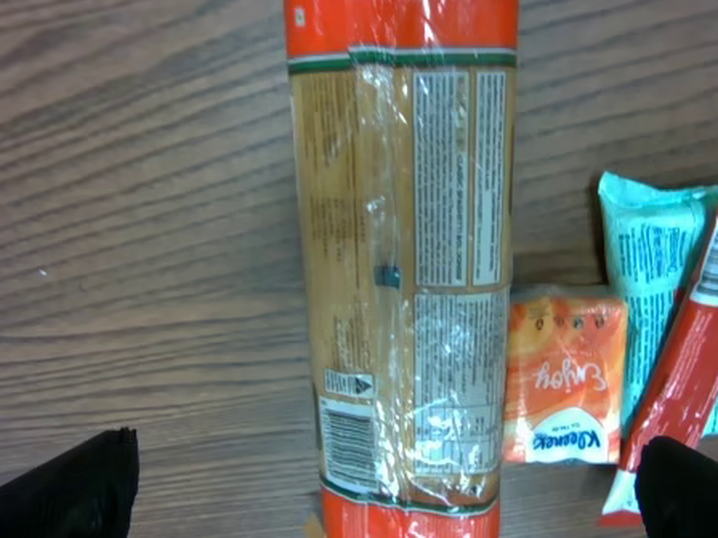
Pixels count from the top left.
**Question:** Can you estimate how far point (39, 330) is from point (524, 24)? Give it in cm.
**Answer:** 25 cm

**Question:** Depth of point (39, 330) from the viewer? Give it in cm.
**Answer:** 25 cm

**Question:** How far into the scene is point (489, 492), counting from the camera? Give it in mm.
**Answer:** 217 mm

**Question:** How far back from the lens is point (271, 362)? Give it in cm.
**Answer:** 24 cm

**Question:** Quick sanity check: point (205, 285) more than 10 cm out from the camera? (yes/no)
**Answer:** Yes

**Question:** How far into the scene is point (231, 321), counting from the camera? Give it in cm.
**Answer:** 24 cm

